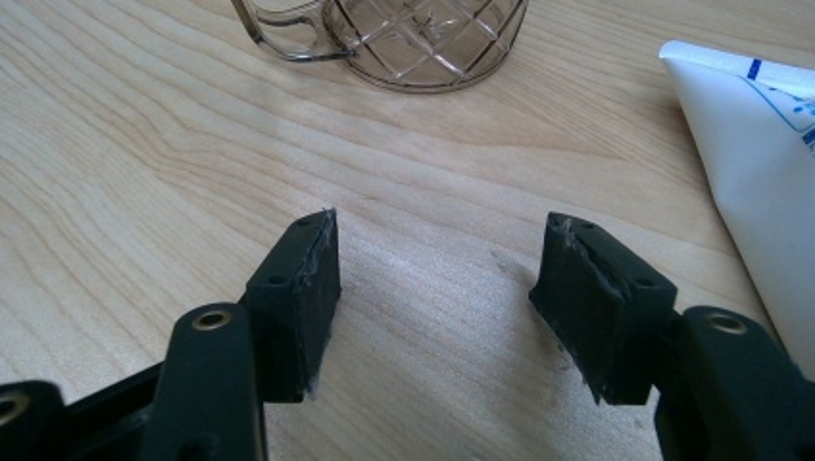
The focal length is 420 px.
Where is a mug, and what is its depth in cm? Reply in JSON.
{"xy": [419, 45], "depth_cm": 12.5}
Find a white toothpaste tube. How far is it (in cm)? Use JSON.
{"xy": [744, 95], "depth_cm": 11.0}
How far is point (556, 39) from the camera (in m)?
0.159
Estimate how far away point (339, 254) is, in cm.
10.9
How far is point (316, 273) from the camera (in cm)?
7.6
